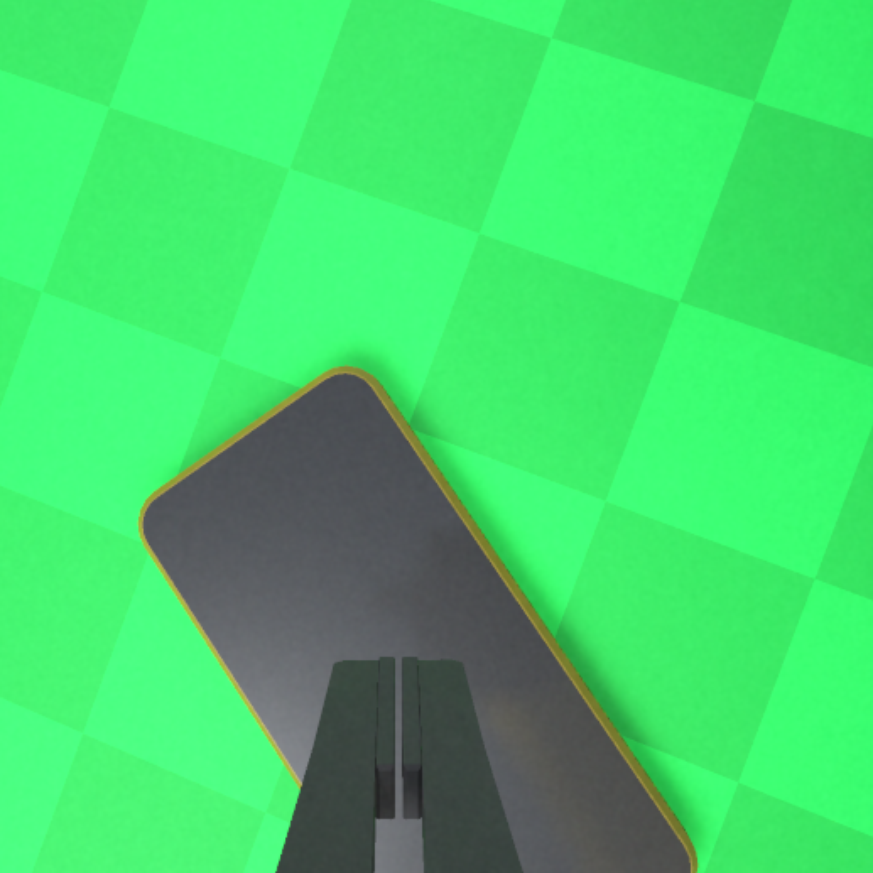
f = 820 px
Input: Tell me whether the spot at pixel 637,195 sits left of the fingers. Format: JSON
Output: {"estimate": false}
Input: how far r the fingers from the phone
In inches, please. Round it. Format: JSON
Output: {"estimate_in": 3}
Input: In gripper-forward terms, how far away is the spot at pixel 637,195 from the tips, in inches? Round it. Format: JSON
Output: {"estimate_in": 4}
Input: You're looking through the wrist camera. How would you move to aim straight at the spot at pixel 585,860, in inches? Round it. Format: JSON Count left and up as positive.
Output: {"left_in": -2, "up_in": -3}
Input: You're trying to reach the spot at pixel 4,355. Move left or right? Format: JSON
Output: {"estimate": "left"}
